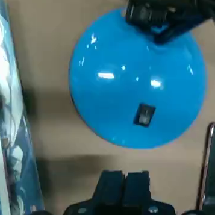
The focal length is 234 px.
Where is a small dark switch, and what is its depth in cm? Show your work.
Pixel: (143, 114)
Edges: (140, 125), (147, 104)
Size in pixels = √((147 − 140)² + (125 − 104)²) = 22 px
Physical size ≈ 1.9 cm
Depth = focal length × physical size / size in pixels = 234 × 1.9 / 22 = 20.2 cm
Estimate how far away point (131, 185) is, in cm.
12.5
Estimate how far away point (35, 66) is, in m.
0.20
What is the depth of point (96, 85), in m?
0.21
